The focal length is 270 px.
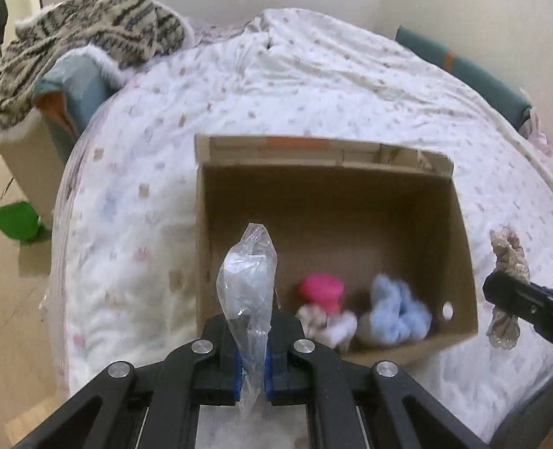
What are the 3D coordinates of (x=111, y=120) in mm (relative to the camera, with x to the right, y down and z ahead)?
(-294, -190, 394)

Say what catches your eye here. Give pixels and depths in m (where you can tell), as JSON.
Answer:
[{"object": "crumpled clear plastic bag", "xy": [248, 279]}, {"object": "striped brown-and-cream knit blanket", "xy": [88, 38], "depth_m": 0.381}]

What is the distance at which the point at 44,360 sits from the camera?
1.838 ft

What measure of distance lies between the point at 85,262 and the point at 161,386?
0.294 metres

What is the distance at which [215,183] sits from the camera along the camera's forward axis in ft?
0.811

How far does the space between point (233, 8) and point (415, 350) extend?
5.745 ft

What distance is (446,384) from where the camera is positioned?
0.242m

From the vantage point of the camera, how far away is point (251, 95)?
2.196 ft

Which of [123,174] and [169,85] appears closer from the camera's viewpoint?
[123,174]

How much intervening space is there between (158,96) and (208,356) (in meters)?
0.617

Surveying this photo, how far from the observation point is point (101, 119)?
39.5 centimetres

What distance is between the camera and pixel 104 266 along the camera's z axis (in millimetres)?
277

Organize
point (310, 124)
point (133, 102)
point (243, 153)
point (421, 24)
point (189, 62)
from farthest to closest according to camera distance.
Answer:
point (421, 24) > point (189, 62) > point (310, 124) > point (133, 102) > point (243, 153)

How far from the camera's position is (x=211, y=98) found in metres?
0.627

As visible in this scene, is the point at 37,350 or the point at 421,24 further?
the point at 421,24

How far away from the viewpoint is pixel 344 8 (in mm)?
1315

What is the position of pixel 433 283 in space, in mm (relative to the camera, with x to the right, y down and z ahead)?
(204, 76, 300)

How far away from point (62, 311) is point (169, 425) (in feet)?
1.104
